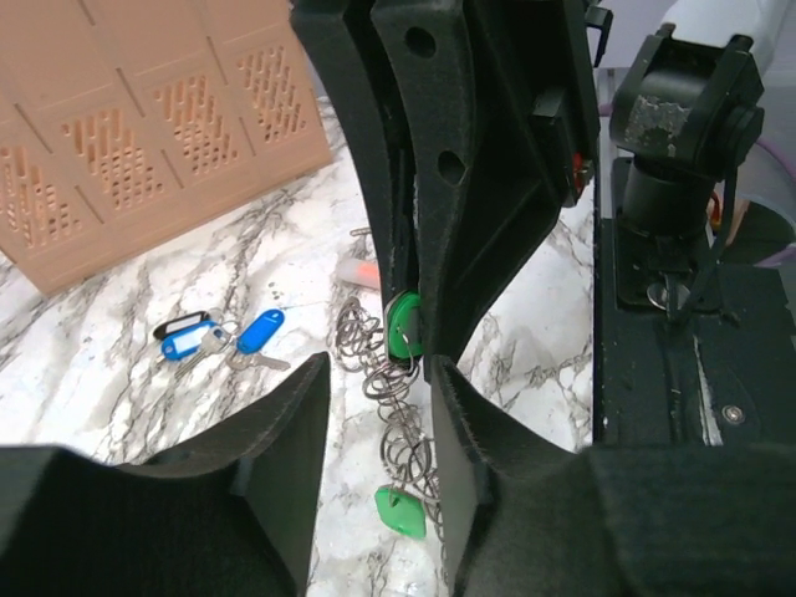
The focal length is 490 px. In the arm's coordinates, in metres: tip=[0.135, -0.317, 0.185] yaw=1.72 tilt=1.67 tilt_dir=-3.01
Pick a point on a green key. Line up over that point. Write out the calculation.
Green key: at (403, 331)
Spot straight below the gripper: (435, 556)
Offset right in the picture ≈ 0.007 m, after correcting for the viewing angle (in raw pixels, the point is left of the landing spot)
Offset up in the picture ≈ 0.015 m
Picture right, in the arm's axes = (cos(yaw), sin(yaw)) = (cos(1.72), sin(1.72)) = (-0.149, 0.989)
Picture up, in the arm's axes = (-sin(yaw), cos(yaw)) = (-0.989, -0.149)
Move = offset right × picture right + offset up × picture up = 0.007 × (-0.149, 0.989) + 0.015 × (-0.989, -0.149) = (-0.016, 0.005) m
Target = tip + move = (0.135, -0.317) + (-0.016, 0.005) = (0.119, -0.312) m
Distance to move = √((-0.016)² + 0.005²) = 0.017 m
Lined up before the move (within 0.02 m)? 0.017 < 0.02, so yes
